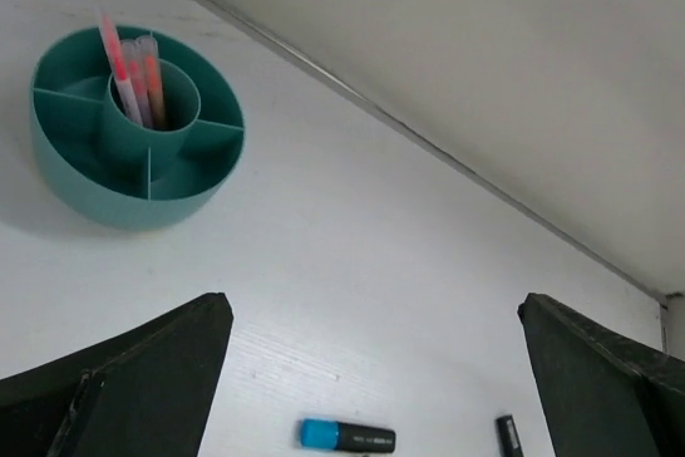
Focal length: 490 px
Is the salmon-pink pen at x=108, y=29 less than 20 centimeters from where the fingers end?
Nope
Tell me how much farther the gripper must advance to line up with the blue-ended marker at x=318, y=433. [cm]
Approx. 7.3 centimeters
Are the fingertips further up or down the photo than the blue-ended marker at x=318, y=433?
Up
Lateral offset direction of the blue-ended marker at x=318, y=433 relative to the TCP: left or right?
Left
